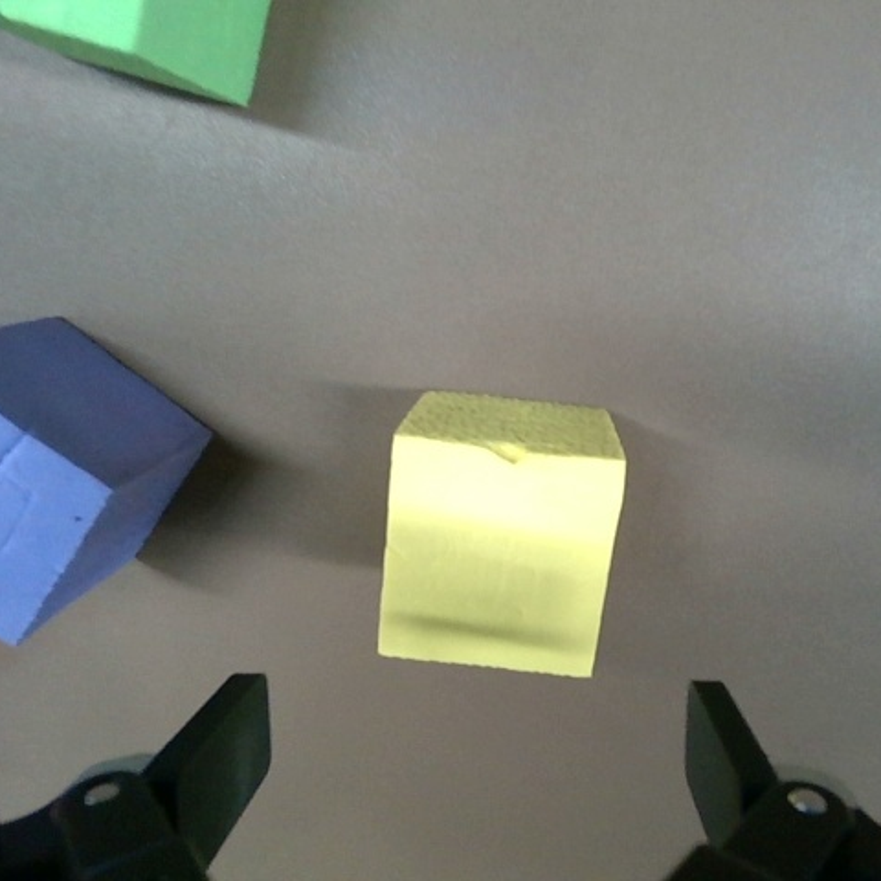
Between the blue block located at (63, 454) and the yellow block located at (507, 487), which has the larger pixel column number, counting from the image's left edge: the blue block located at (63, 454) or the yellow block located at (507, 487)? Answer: the yellow block
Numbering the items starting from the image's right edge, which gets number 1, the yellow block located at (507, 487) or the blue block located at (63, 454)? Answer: the yellow block
